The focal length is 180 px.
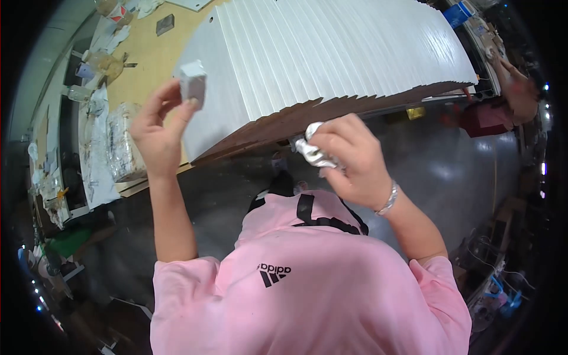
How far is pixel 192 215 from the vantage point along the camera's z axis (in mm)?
1430

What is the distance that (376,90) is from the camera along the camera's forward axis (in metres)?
0.255

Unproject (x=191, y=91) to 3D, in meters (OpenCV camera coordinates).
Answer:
(-0.102, -0.090, 0.171)

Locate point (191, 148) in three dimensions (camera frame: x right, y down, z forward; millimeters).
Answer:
(-220, -59, 397)

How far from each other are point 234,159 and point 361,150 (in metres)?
1.199

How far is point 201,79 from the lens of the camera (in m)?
0.160

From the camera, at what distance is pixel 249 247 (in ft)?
0.789

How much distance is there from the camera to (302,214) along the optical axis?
13.92 inches

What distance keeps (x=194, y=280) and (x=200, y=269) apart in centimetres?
2.8

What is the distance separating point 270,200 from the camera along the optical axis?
46.5 cm

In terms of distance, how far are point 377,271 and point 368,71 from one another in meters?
0.309

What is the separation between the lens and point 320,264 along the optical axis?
0.652 ft

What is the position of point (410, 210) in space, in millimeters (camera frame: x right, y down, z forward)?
(189, 55, 217)

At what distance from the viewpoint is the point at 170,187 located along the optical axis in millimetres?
210

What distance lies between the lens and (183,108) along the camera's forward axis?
0.173 meters
